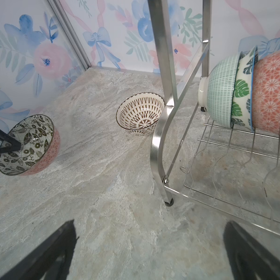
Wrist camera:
<question>How much more forward travel do the fingers need to be level with the rack @ (x=163, y=130), in inches? Round it.</question>
<answer>~4 in</answer>
<question>In this wrist-cam shot, is the rack @ (x=163, y=130) on the left or the right side of the fingers?</question>
<answer>right</answer>
